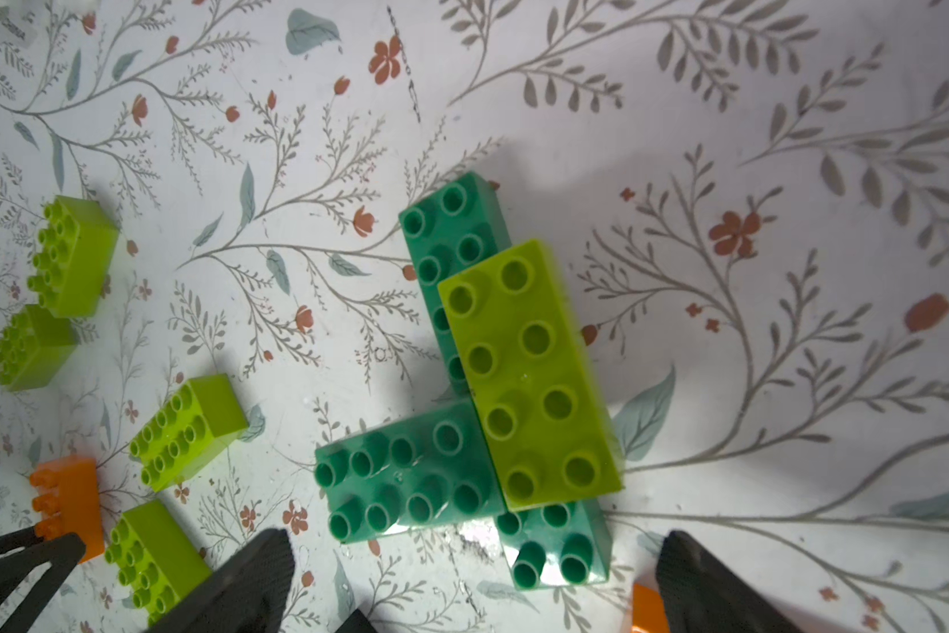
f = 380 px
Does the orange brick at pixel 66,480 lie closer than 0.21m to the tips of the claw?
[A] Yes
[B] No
B
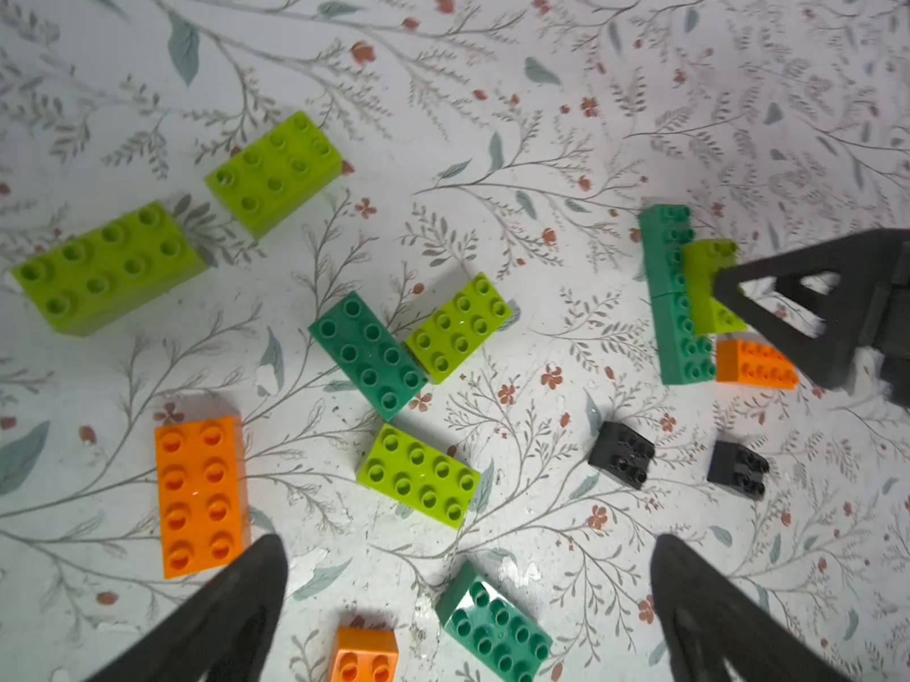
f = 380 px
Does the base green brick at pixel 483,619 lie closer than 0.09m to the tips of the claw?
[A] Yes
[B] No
B
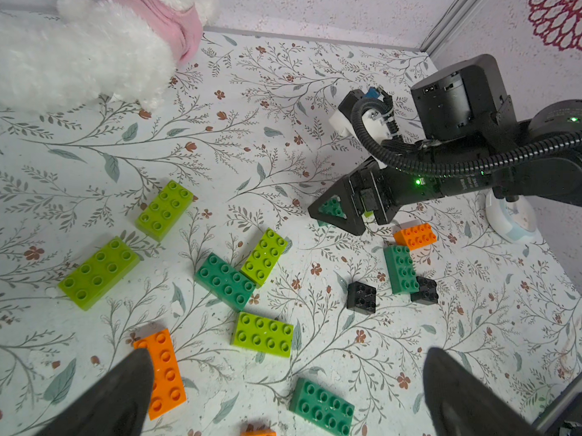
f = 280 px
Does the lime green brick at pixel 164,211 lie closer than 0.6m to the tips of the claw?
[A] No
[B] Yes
B
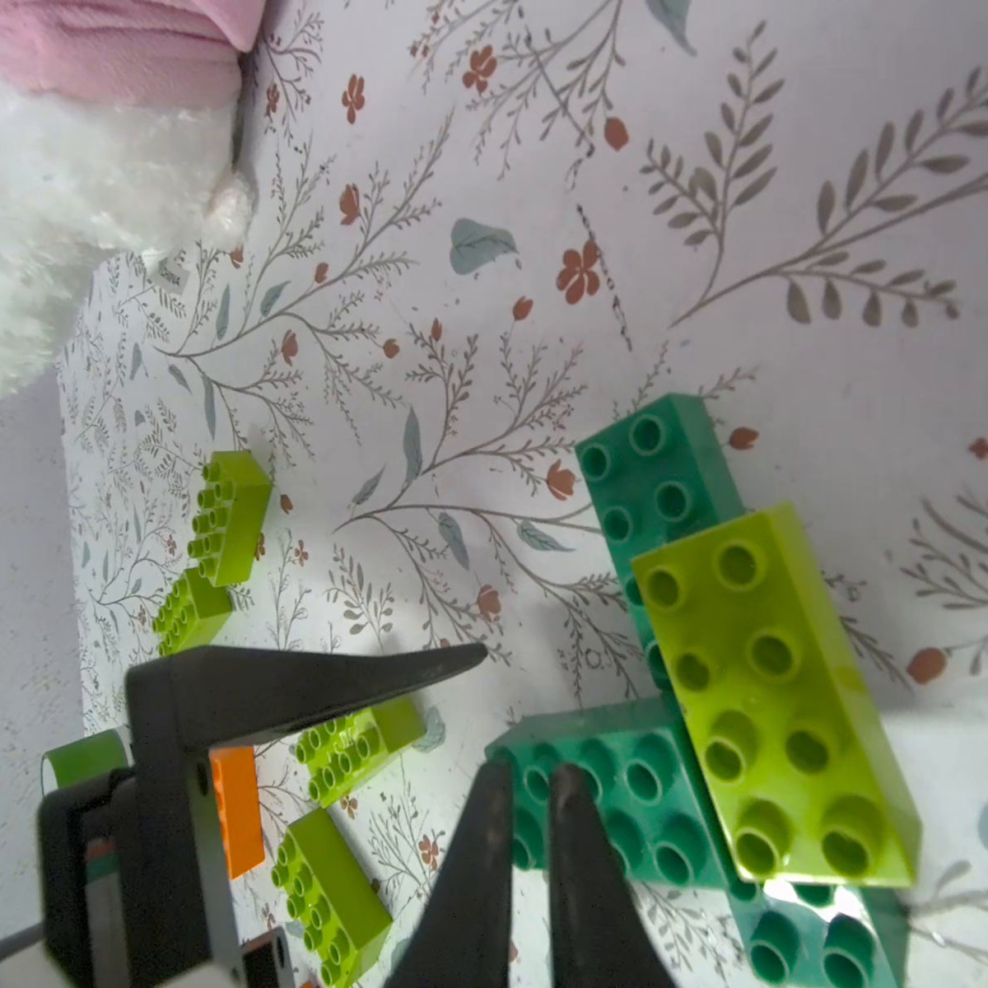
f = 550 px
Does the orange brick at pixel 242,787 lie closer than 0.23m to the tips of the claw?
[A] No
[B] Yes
A
